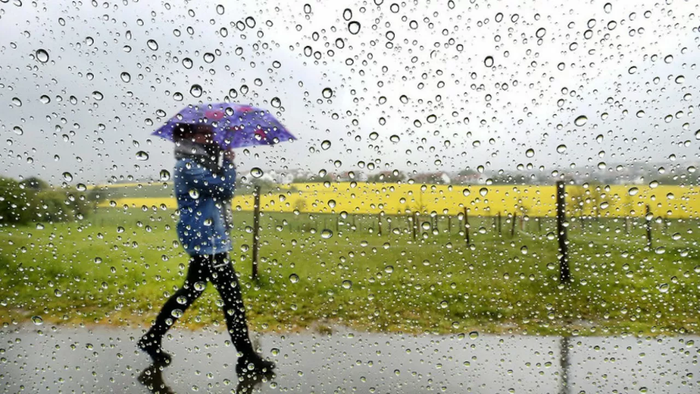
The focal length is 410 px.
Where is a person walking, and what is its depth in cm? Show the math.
Position in the image: (205, 244)
Edges: (199, 126), (239, 374)
Size in the image = √((239 − 199)² + (374 − 126)²) = 251 px
Actual size ≈ 171.6 cm
Distance = focal length × actual size / size in the image = 410 × 171.6 / 251 = 280.3 cm
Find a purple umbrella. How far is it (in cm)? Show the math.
Position in the image: (230, 125)
Edges: (169, 119), (295, 137)
Size in the image = √((295 − 169)² + (137 − 119)²) = 127 px
Actual size ≈ 84.0 cm
Distance = focal length × actual size / size in the image = 410 × 84.0 / 127 = 271.2 cm
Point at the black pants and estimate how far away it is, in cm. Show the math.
Position in the image: (196, 288)
Edges: (165, 302), (242, 298)
Size in the image = √((242 − 165)² + (302 − 298)²) = 77 px
Actual size ≈ 53.7 cm
Distance = focal length × actual size / size in the image = 410 × 53.7 / 77 = 285.9 cm
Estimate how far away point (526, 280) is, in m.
2.901
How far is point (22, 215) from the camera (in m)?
2.946
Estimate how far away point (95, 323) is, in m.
2.976
